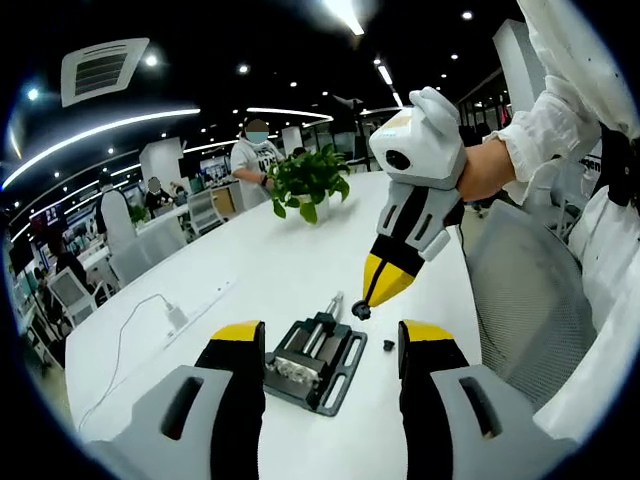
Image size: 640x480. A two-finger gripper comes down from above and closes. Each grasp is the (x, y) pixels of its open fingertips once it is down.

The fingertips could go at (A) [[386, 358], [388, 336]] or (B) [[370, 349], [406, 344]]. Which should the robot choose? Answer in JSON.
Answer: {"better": "A", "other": "blocked"}

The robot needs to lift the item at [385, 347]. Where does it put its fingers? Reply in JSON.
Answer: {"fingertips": [[376, 359], [399, 335]]}

